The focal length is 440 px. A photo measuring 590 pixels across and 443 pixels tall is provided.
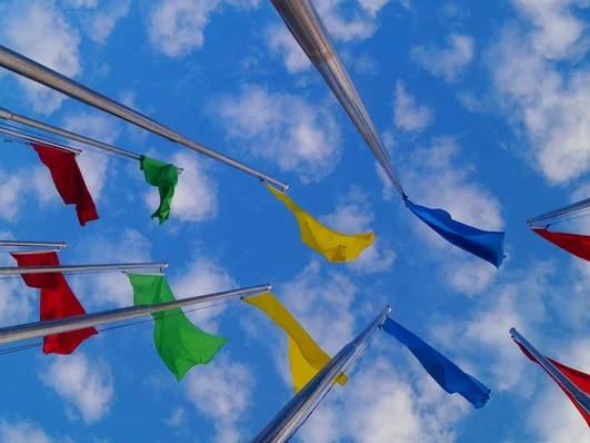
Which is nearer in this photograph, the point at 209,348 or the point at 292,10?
the point at 292,10

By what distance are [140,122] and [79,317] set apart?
4349mm

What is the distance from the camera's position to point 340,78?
635 centimetres

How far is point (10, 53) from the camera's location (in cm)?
657

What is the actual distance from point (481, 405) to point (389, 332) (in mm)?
2939

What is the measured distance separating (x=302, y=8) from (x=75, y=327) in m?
6.60

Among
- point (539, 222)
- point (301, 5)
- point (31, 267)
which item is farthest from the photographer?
point (539, 222)

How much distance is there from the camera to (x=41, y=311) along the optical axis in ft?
40.5

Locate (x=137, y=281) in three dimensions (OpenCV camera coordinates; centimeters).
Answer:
(-475, 179, 1317)

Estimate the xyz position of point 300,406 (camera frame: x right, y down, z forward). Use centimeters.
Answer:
(8, 267, 640)

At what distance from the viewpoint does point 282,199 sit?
13409 millimetres

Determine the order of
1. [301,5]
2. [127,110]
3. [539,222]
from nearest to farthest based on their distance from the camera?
[301,5], [127,110], [539,222]

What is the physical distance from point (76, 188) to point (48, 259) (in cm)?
281

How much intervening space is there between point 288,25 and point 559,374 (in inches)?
429

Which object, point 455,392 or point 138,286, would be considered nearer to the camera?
point 455,392

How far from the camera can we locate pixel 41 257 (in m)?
13.7

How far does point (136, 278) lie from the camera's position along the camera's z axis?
13.2 metres

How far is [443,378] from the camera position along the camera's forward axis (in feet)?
35.7

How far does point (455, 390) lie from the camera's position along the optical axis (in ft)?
35.3

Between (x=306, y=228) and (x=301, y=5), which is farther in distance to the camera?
(x=306, y=228)

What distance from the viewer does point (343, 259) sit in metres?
12.7

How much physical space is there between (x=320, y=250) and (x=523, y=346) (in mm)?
7219

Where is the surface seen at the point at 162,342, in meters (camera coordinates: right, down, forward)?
(-3.44, 3.13, 11.40)
